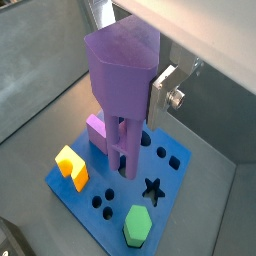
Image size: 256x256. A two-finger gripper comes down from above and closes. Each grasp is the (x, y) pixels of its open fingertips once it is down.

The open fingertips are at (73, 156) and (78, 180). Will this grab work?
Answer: No

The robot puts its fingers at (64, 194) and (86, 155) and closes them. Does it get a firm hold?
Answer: Yes

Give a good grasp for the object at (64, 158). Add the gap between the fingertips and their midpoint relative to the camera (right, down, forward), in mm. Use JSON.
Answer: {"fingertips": [[67, 178], [83, 158]], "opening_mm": 40, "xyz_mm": [-95, 58, 301]}

